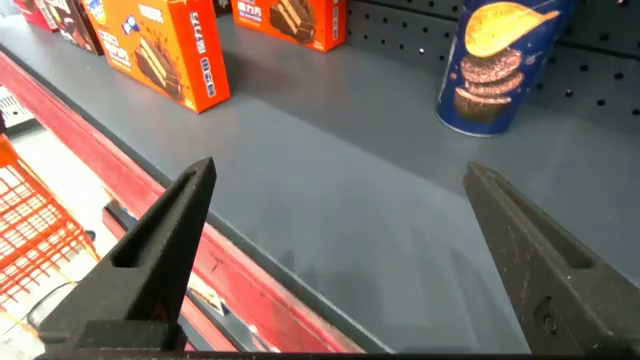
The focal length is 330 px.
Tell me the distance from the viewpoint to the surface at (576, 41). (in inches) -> 12 in or so.
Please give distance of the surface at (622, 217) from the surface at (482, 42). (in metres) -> That's roughly 0.17 m.
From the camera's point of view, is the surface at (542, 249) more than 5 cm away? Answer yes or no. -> yes
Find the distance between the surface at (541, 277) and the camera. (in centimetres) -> Around 8 cm.
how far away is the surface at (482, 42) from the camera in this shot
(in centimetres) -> It's about 26 cm away.
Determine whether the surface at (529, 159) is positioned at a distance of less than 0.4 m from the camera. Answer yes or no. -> yes
